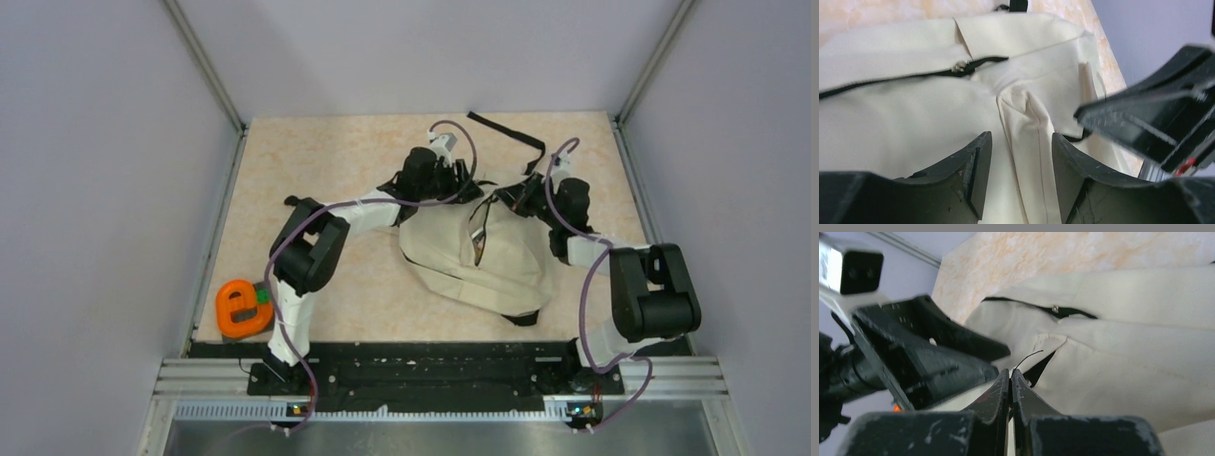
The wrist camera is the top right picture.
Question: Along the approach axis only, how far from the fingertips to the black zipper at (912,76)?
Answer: approx. 4.2 cm

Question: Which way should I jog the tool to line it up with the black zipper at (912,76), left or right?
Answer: left

